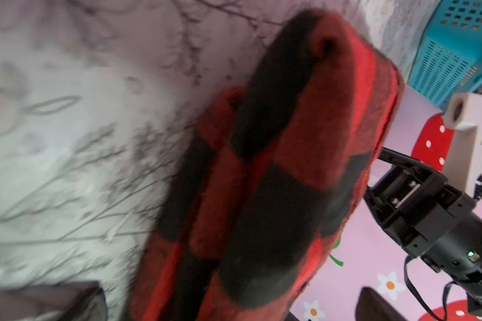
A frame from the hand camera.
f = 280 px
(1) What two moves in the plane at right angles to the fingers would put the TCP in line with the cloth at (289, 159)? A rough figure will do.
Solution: Right: 1 in, then up: 2 in.
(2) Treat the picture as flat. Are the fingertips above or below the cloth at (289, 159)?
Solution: Below.
